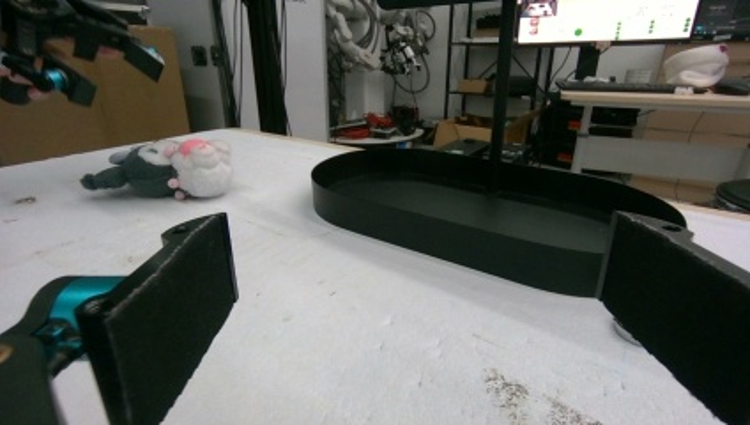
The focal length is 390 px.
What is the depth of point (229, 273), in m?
0.090
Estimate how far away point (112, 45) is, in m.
0.383
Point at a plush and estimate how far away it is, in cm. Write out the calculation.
Position in the image: (176, 169)
Endpoints: (154, 142), (157, 195)
Size in the image = sqrt((157 - 154)^2 + (195 - 142)^2) = 53 px
Physical size: about 5.1 cm
Depth = focal length * physical size / size in the image = 390 * 5.1 / 53 = 37.5 cm
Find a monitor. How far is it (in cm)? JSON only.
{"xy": [722, 29], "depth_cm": 131.3}
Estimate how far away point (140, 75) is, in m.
1.779
